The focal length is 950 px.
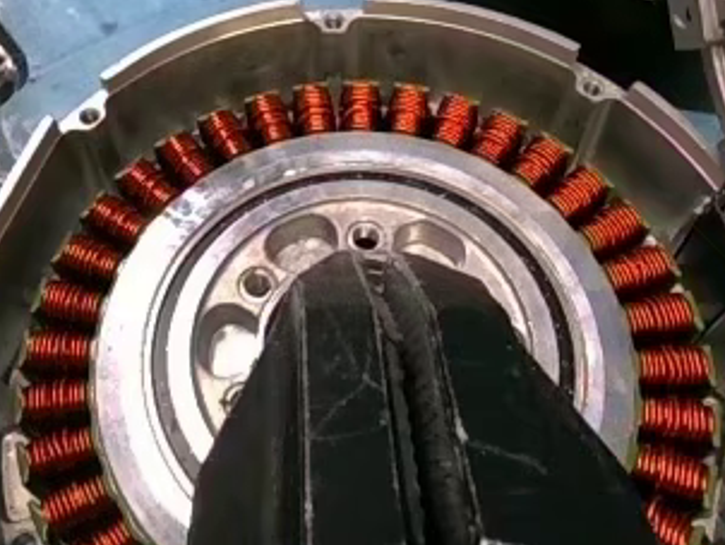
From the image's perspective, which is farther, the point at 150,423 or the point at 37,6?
the point at 37,6

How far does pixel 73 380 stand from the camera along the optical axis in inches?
4.26

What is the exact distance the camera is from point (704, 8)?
0.108m

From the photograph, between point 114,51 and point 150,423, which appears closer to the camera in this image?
point 150,423

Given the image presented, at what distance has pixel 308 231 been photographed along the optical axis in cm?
11.8

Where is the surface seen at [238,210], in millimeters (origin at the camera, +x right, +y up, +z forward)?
(-15, 8, 116)

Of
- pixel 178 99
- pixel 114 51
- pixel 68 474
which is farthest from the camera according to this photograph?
pixel 114 51

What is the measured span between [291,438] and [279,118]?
0.213ft

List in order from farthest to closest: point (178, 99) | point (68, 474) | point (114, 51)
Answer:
point (114, 51), point (178, 99), point (68, 474)

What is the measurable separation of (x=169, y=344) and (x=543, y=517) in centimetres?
5.7

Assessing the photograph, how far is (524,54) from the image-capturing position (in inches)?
4.86

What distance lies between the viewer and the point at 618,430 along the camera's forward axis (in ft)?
0.348

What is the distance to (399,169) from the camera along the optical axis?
12.0cm

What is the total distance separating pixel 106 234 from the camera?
11.7 cm

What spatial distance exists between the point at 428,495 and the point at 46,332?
0.202 feet

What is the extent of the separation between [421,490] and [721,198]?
0.064m

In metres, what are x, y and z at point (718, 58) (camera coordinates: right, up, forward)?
(0.040, 0.024, 0.110)

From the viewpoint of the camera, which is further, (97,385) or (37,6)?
(37,6)

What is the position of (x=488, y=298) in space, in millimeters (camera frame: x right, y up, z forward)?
(11, -2, 88)

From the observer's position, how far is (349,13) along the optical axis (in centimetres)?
12.5

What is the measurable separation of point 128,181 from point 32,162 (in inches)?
0.50

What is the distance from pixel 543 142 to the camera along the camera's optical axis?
0.124 m

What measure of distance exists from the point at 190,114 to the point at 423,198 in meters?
0.034
